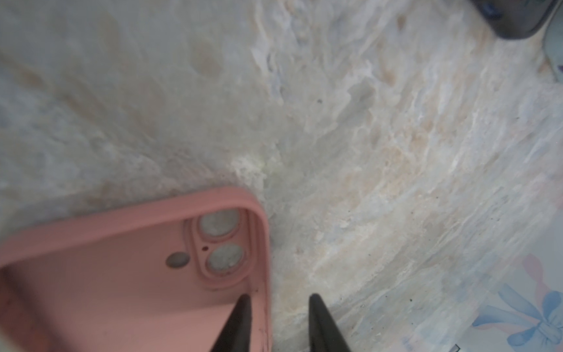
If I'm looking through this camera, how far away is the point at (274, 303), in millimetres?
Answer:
Approximately 116 millimetres.
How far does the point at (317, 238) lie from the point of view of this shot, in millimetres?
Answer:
Maybe 110 millimetres.
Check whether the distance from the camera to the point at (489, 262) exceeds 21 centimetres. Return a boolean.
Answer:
True
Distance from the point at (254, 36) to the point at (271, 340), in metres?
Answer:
I get 0.145 metres.
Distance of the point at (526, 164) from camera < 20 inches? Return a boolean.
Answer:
True
